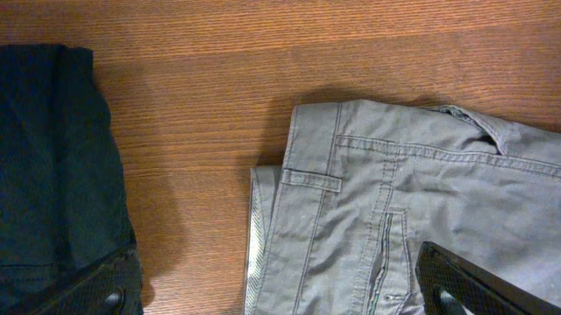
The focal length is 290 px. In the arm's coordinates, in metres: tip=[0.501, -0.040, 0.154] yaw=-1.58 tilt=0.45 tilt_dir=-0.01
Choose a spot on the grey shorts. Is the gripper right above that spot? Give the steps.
Grey shorts: at (400, 176)
Spot straight below the gripper: (279, 197)
Error right in the picture ≈ 0.099 m
Error up in the picture ≈ 0.019 m
Picture right, in the arm's axes = (cos(yaw), sin(yaw)) = (cos(-1.58), sin(-1.58)) = (-0.009, -1.000)
Picture up, in the arm's axes = (-sin(yaw), cos(yaw)) = (1.000, -0.009)
Move = error right × picture right + error up × picture up = 0.099 × (-0.009, -1.000) + 0.019 × (1.000, -0.009) = (0.018, -0.099) m
New position = tip + move = (0.501, -0.040) + (0.018, -0.099) = (0.519, -0.139) m
Distance to move = √(0.018² + (-0.099)²) = 0.101 m
Lined up (within 0.02 m)? 0.101 ≥ 0.02, so no
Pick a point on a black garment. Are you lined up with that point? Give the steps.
Black garment: at (65, 223)
Spot straight below the gripper: (279, 197)
Error right in the picture ≈ -0.157 m
Error up in the picture ≈ -0.017 m
Picture right, in the arm's axes = (cos(yaw), sin(yaw)) = (cos(-1.58), sin(-1.58)) = (-0.009, -1.000)
Picture up, in the arm's axes = (-sin(yaw), cos(yaw)) = (1.000, -0.009)
Move = error right × picture right + error up × picture up = -0.157 × (-0.009, -1.000) + (-0.017) × (1.000, -0.009) = (-0.016, 0.157) m
New position = tip + move = (0.501, -0.040) + (-0.016, 0.157) = (0.485, 0.117) m
Distance to move = √((-0.016)² + 0.157²) = 0.158 m
Lined up (within 0.02 m)? 0.158 ≥ 0.02, so no
